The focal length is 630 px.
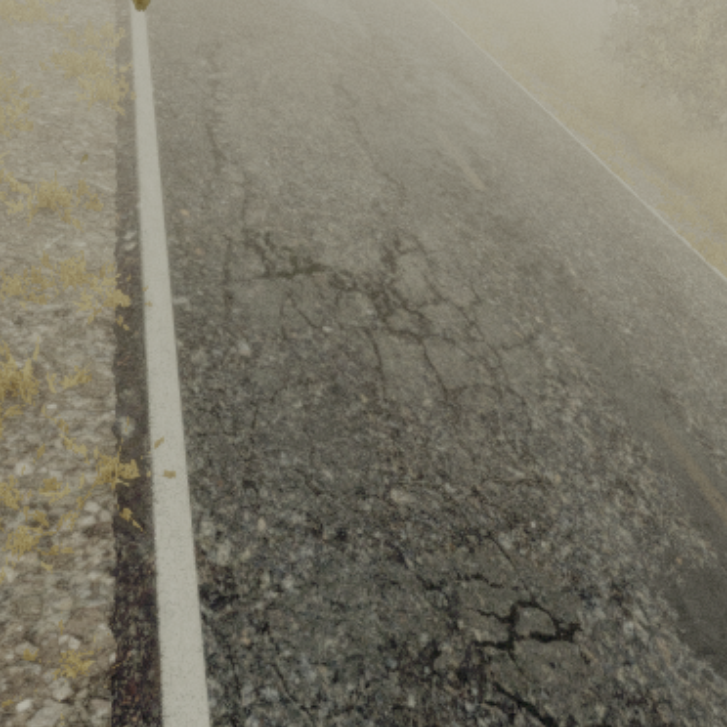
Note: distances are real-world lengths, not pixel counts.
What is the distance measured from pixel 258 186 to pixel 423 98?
14.6ft

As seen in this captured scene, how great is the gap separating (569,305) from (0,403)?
4.57 metres

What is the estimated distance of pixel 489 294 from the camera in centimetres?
542

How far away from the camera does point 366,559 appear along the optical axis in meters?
3.18

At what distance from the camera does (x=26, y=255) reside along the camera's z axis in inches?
167

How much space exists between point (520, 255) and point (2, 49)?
18.2 feet

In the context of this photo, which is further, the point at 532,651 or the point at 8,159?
the point at 8,159

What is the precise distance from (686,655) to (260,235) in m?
3.99

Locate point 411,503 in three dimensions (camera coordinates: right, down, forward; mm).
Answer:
(277, 769, 3516)

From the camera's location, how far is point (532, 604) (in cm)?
327

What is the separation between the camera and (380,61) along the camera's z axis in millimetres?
9543

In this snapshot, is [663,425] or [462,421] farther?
[663,425]

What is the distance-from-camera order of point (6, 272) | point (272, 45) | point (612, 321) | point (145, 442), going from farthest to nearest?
point (272, 45) → point (612, 321) → point (6, 272) → point (145, 442)

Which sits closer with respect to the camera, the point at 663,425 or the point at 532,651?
the point at 532,651

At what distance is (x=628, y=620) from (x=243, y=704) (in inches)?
81.3

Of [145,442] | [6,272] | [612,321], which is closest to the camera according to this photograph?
[145,442]

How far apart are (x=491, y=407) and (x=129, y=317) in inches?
96.5

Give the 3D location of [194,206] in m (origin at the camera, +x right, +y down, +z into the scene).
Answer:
(-1.35, -1.28, 5.05)

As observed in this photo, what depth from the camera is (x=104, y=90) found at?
6.01 metres

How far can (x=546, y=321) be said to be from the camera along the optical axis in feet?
17.7

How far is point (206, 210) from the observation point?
16.6ft

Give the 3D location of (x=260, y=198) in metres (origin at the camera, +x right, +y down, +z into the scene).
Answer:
(-0.88, -1.45, 5.42)

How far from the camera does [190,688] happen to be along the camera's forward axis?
2571 millimetres
